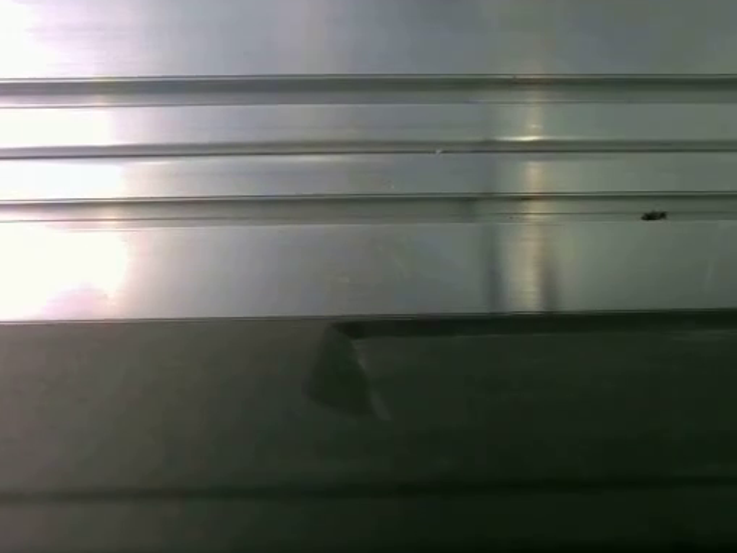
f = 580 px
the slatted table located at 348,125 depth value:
196 millimetres.
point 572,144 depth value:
202 millimetres.
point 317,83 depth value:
193 millimetres.
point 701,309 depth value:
218 millimetres.
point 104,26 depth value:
188 millimetres.
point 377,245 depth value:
206 millimetres.
